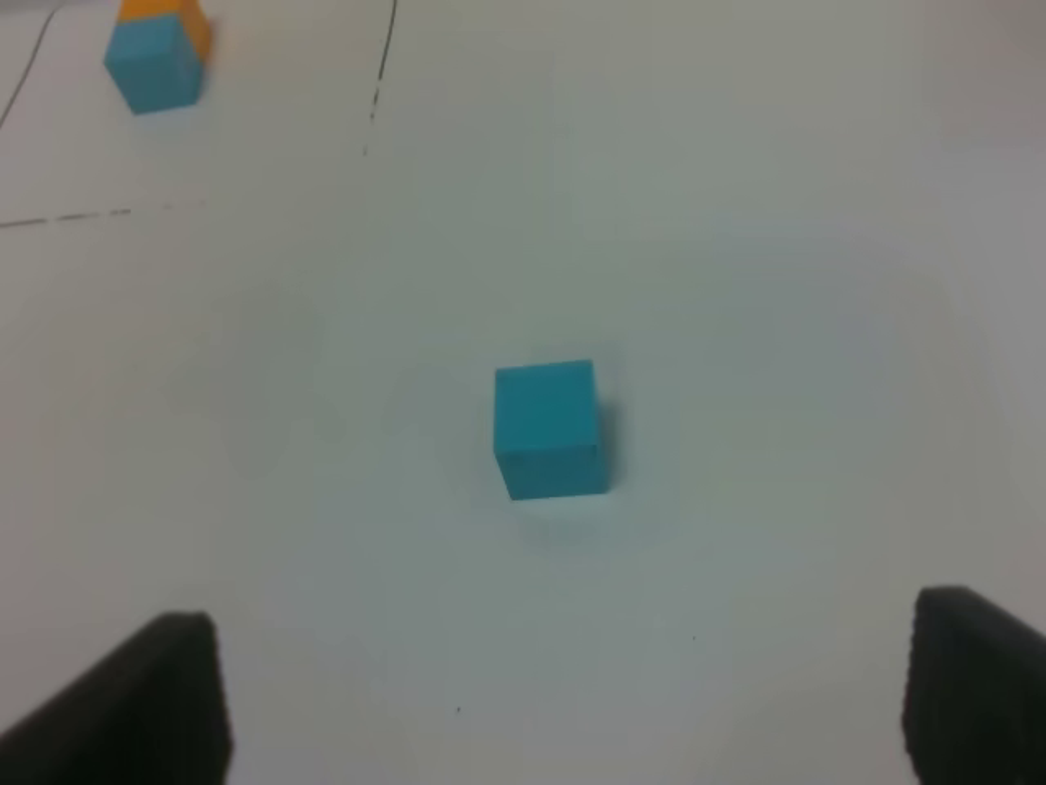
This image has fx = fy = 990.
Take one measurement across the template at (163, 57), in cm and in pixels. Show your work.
Real size ≈ 6.9 cm
Endpoints: (105, 57), (210, 57)
Apparent size = 210 - 105 = 105 px
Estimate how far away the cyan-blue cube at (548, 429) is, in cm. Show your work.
Real size ≈ 5.5 cm
Endpoints: (542, 365), (555, 497)
Apparent size = sqrt((555 - 542)^2 + (497 - 365)^2) = 133 px
Distance from the camera = focal length * real size / apparent size = 990 * 5.5 / 133 = 40.9 cm
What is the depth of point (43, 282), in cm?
53.3
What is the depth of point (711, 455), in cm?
41.7
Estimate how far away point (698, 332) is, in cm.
45.5
